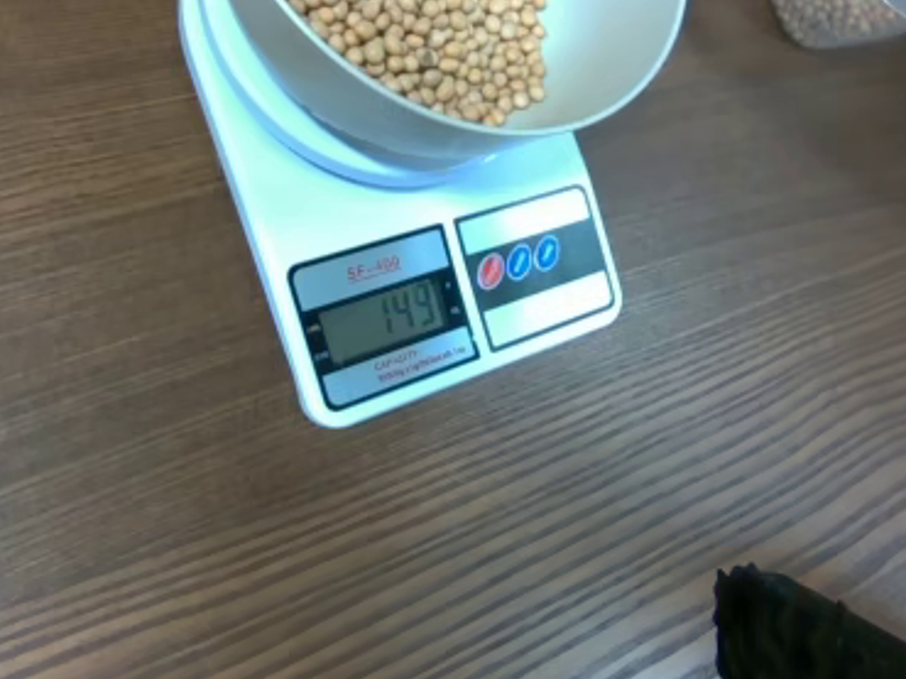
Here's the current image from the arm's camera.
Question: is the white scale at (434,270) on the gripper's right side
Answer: yes

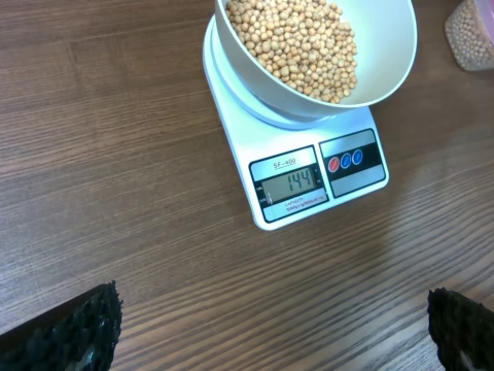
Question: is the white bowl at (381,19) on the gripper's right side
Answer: yes

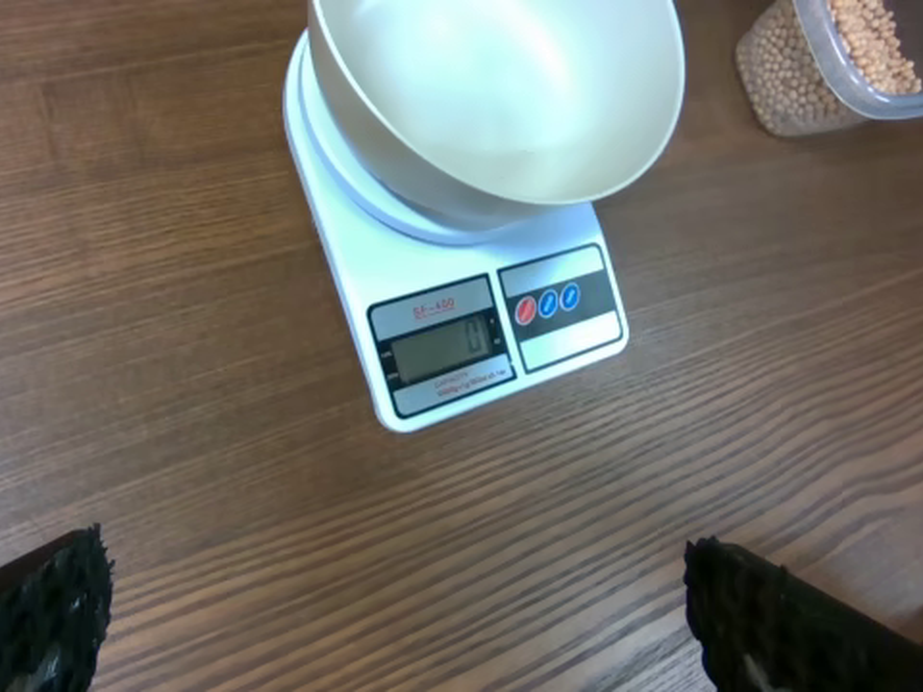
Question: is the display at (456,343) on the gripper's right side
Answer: yes

